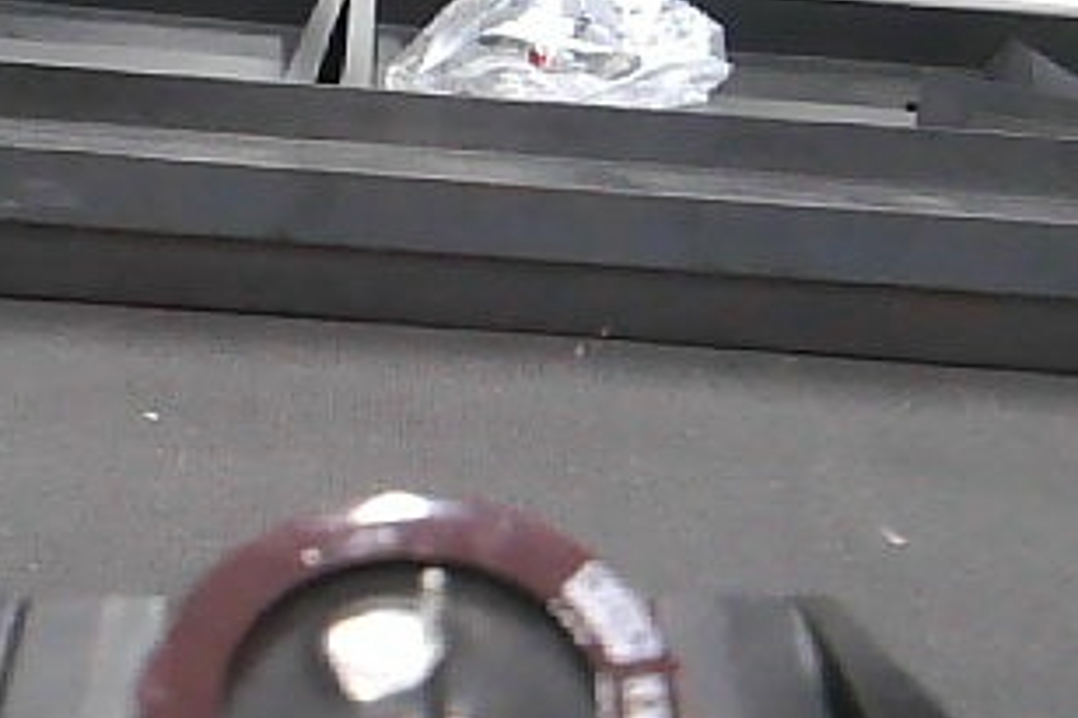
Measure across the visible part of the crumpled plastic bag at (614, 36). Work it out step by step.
Physical size ~ 26.1 cm
Opposite edges: (428, 23), (722, 44)
Size in the image = sqrt((722 - 428)**2 + (44 - 23)**2) = 295 px
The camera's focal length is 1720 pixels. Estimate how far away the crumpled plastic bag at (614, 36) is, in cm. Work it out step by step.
Depth = focal length * physical size / size in the image = 1720 * 26.1 / 295 = 152.2 cm
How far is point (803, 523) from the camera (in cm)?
68.1
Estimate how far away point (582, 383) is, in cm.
78.6
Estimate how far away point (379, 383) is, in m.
0.769
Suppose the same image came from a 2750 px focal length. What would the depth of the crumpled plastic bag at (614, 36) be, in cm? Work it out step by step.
Depth = focal length * physical size / size in the image = 2750 * 26.1 / 295 = 243.3 cm
